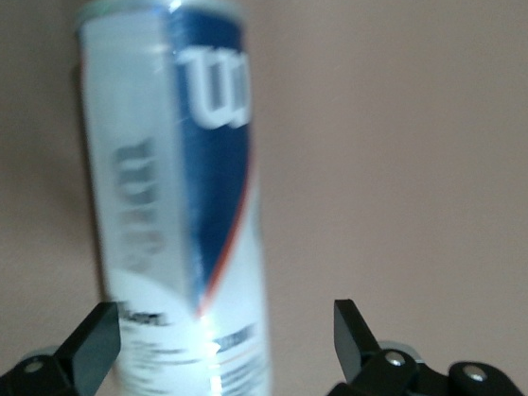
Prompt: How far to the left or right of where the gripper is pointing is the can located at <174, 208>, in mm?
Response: left by 20 millimeters

